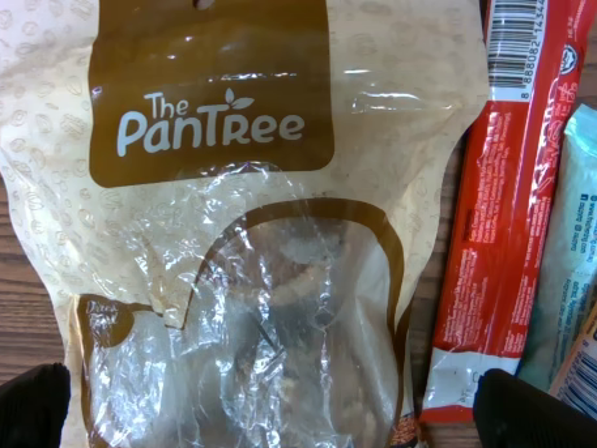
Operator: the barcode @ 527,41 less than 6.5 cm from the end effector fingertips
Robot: No.
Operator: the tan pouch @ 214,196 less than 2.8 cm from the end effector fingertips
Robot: No.
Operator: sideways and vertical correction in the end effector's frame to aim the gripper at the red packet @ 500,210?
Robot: Right: 6.9 cm, up: 2.4 cm.
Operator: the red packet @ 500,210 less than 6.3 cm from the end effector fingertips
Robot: No.
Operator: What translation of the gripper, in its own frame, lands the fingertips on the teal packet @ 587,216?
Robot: Right: 8.6 cm, up: 2.7 cm, forward: 3.6 cm.
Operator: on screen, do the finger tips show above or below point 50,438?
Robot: Above.
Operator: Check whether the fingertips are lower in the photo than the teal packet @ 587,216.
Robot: Yes.
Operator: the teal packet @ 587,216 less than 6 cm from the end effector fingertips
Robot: No.
